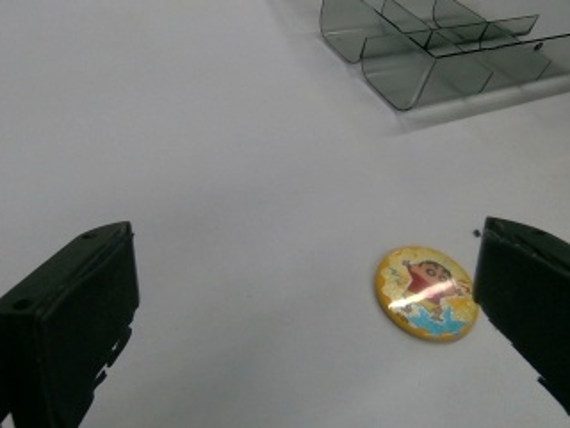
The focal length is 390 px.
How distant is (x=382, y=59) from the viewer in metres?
0.258

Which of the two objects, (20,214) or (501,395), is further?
(20,214)

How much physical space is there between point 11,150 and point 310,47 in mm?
218

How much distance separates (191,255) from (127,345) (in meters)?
0.045

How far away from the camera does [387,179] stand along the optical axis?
0.218 metres

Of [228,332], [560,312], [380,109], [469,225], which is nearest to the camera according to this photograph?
[560,312]

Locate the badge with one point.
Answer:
(426, 291)

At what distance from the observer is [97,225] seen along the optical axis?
0.173m

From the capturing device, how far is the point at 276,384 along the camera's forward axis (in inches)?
5.56

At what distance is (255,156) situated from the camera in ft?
0.707

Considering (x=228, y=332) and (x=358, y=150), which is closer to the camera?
(x=228, y=332)

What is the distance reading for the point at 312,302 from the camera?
164mm

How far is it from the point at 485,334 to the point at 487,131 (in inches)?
5.87

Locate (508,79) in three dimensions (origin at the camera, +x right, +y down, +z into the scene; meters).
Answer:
(0.158, -0.095, 0.281)

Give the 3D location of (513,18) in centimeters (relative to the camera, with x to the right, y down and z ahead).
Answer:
(19.0, -16.3, 33.0)

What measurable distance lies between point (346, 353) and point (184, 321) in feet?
0.212

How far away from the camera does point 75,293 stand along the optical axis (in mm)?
65

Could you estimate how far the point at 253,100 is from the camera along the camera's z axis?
0.814 ft
